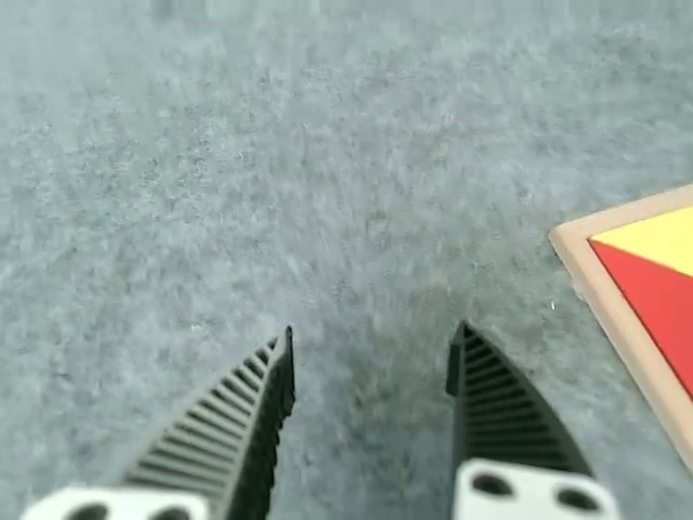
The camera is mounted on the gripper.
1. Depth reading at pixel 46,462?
16.3 cm.
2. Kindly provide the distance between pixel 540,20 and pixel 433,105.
8.2 cm.
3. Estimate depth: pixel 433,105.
23.3 cm.
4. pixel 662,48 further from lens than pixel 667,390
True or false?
True.
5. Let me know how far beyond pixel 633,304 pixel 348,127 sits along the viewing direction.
5.1 cm.
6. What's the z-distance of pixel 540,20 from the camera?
25.6 cm.
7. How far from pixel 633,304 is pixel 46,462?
21.0 cm.
